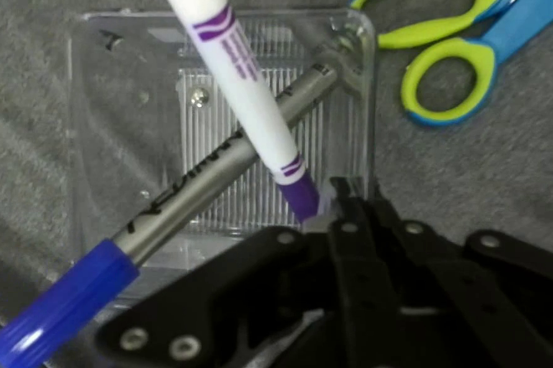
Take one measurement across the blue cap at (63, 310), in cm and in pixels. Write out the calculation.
Actual size ≈ 1.6 cm
Edge pixels: (47, 291), (80, 329)
Size in the image = √((80 - 47)² + (329 - 291)²) = 50 px
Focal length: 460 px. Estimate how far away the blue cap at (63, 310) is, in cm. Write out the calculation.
Distance from the camera = focal length · actual size / size in the image = 460 · 1.6 / 50 = 14.7 cm
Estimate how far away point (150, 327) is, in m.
0.087
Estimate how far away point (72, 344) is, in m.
0.295
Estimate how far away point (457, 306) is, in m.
0.089
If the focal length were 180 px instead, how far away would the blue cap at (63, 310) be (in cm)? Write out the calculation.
Distance from the camera = focal length · actual size / size in the image = 180 · 1.6 / 50 = 5.8 cm
